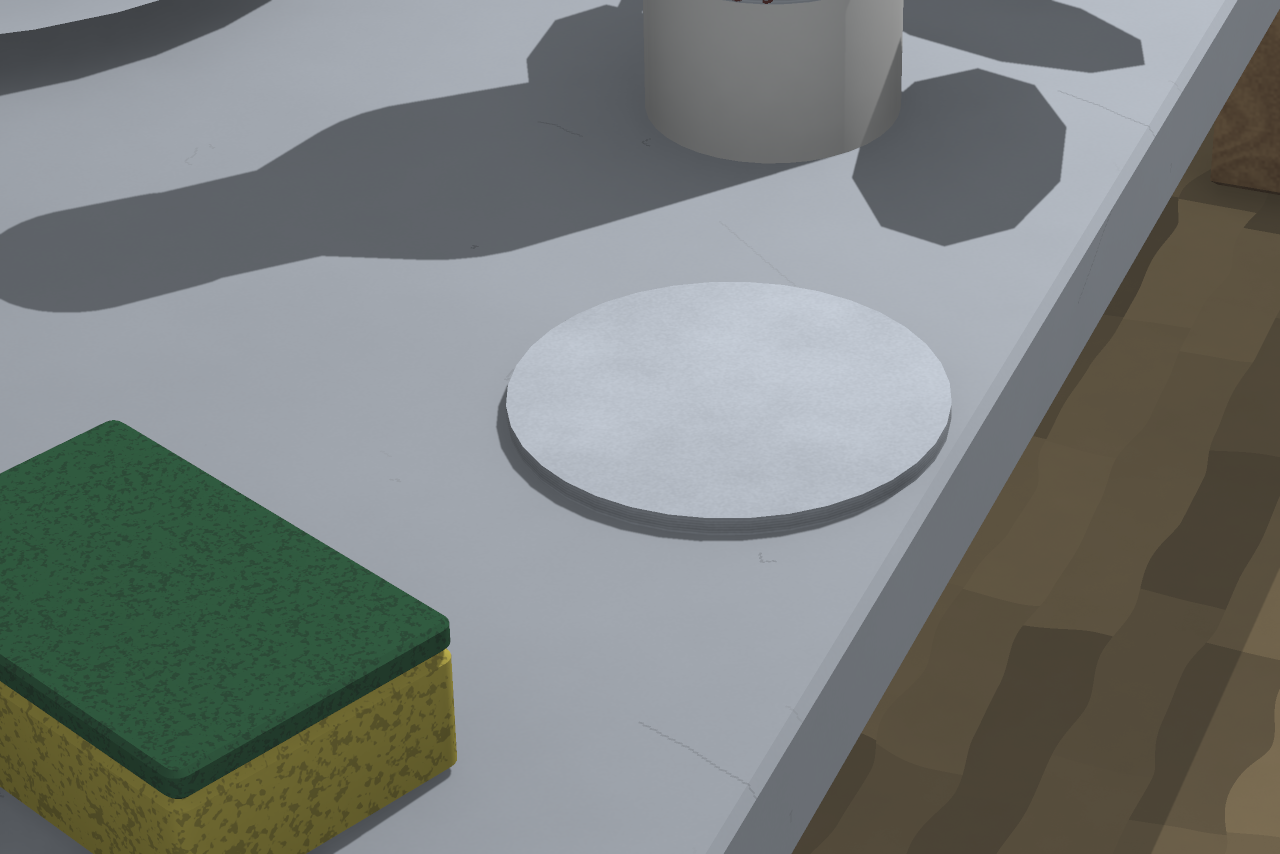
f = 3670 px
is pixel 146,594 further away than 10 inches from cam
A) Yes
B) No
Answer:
A
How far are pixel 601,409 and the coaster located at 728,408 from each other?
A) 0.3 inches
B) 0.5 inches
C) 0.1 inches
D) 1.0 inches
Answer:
D
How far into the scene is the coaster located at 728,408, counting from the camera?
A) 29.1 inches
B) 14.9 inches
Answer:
A
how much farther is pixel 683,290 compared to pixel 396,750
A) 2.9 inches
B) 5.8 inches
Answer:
B
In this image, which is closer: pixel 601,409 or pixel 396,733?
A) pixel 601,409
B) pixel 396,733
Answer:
B
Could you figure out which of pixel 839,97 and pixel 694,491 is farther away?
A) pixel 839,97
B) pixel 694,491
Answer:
A
